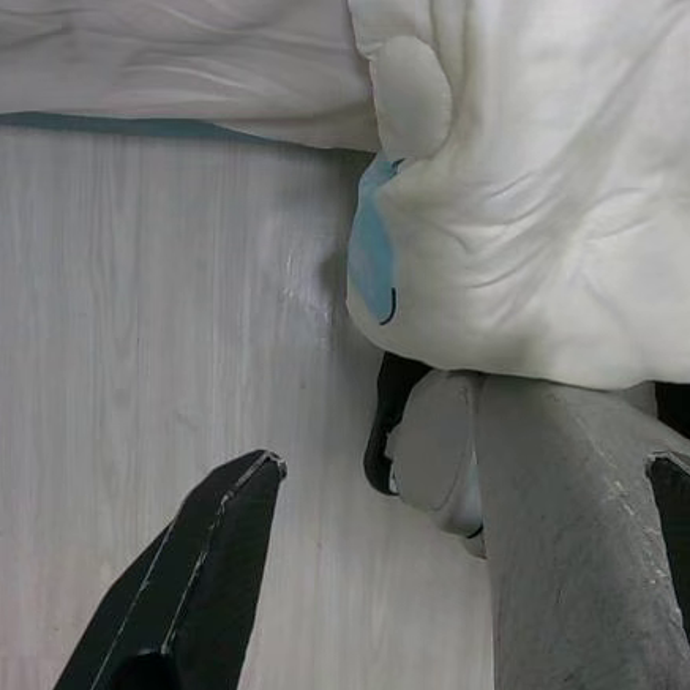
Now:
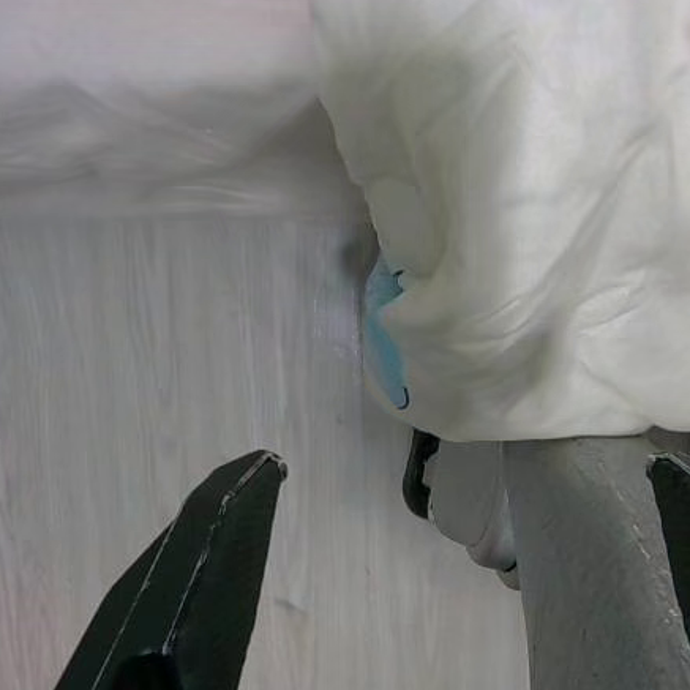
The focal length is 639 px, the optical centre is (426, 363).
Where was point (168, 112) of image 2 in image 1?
out of view
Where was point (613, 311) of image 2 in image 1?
[623, 219]
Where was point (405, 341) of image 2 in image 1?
[401, 225]
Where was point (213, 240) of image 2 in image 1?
[190, 184]
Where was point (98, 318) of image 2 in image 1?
[58, 254]
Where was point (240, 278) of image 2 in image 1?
[214, 227]
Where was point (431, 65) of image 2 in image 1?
out of view
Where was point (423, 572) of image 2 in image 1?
[377, 553]
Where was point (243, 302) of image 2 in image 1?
[215, 252]
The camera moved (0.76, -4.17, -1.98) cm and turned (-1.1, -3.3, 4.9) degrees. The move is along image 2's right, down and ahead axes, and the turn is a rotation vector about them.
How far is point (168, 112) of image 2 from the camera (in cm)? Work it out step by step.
Match in image 1: out of view, so can't triangulate
Estimated depth ~ 23.6 cm
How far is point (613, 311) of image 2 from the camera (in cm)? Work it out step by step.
Match in image 1: (623, 219)
Lens distortion: small
With the camera's turn undone = (623, 219) rotated by (1.1, 3.3, -4.9) degrees = (651, 185)
Shift in y = 185 - 311 = -126 px
Pixels from centre = 185 - 363 = -178 px
Depth = (focal length * move down - pixels from centre * move ahead) / shift = (639 * (-4.17) - (-178) * (-1.98)) / (-126) = (-2664.63 - 352.44) / (-126) = -3017.07 / (-126) = 23.9 cm
